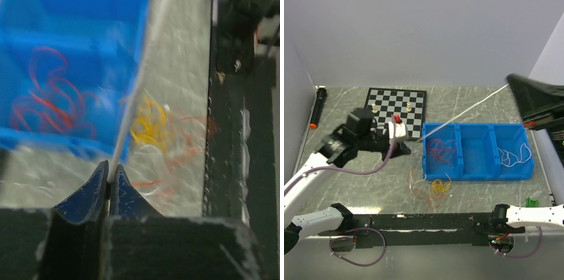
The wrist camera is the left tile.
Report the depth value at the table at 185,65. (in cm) It's about 47.6 cm away.
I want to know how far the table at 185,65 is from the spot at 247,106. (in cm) They're about 13.8 cm apart.
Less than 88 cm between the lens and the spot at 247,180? yes
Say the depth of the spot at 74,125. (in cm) Around 42.6 cm.
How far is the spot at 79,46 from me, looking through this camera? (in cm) 34.6 cm.
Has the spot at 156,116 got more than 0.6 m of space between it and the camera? no
